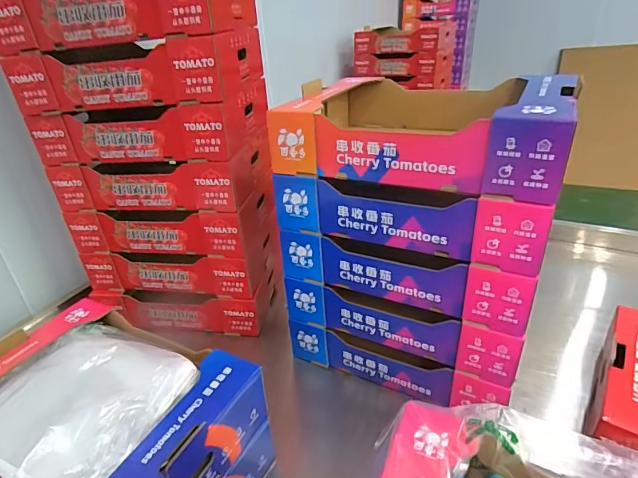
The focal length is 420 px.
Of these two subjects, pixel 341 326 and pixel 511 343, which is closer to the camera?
pixel 511 343

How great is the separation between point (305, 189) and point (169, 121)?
0.904ft

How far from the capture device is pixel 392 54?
2040 mm

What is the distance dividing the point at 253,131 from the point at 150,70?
0.810 ft

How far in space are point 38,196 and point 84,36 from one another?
458 mm

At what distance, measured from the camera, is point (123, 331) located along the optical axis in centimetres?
71.1

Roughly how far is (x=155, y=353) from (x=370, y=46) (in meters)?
1.917

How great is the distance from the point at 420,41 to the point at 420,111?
1.309 m

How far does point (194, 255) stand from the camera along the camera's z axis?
85.8 cm

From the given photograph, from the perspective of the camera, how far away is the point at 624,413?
2.036 ft

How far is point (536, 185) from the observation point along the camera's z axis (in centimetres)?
50.3

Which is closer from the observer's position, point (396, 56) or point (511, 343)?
point (511, 343)

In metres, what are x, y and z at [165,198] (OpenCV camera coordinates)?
(-0.307, -0.080, 0.806)

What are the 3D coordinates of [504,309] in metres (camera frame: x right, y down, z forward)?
(0.253, 0.097, 0.593)

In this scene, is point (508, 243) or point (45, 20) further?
point (45, 20)

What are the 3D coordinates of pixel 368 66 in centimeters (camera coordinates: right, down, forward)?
(24.3, -86.0, 209.5)

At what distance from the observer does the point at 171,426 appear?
1.631 feet

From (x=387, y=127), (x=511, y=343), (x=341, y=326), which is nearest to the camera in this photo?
(x=511, y=343)

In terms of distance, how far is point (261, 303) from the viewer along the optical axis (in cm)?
94.3

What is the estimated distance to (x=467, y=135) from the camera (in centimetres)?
51.9

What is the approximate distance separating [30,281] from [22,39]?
593 millimetres

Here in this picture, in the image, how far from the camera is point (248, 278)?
0.860 meters

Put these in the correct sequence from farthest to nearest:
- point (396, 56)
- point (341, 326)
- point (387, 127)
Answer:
point (396, 56) > point (387, 127) > point (341, 326)
